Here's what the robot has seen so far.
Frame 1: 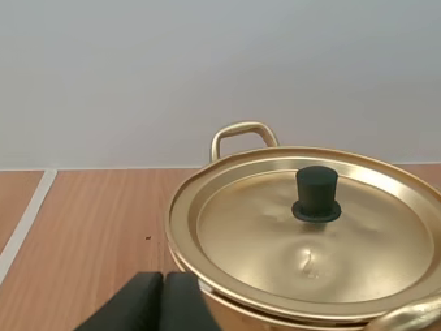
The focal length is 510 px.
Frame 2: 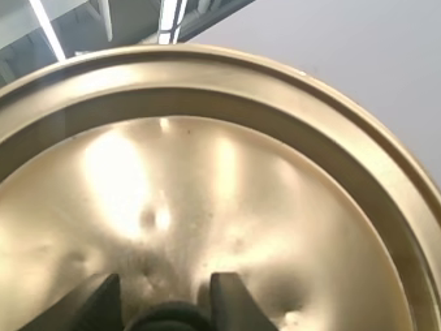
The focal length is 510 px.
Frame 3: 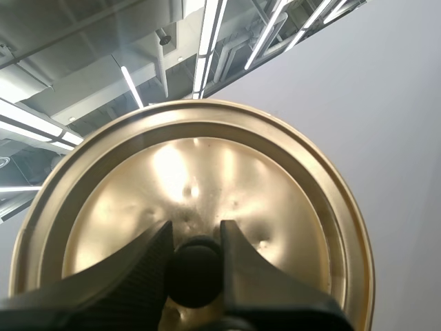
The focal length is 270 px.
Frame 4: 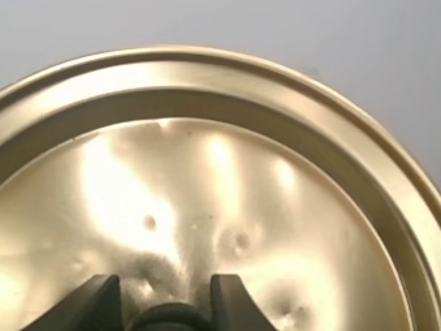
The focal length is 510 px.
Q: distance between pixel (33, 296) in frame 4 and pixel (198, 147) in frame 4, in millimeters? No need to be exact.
62 mm

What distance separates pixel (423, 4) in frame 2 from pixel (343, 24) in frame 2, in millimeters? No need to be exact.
63 mm

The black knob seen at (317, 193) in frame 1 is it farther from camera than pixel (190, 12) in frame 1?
No

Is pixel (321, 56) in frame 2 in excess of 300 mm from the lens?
Yes

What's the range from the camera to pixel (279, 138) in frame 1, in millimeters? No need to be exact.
494 mm

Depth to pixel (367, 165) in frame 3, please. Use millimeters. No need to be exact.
474 mm

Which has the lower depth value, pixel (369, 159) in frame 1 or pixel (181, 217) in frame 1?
Pixel (181, 217) in frame 1

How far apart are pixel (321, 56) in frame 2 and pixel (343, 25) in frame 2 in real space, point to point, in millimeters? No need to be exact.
33 mm

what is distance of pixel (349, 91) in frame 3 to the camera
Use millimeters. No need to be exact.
463 mm

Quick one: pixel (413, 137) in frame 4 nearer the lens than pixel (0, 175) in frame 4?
No

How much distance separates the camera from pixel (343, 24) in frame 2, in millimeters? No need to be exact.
377 mm

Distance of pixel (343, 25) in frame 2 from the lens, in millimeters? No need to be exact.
377 mm

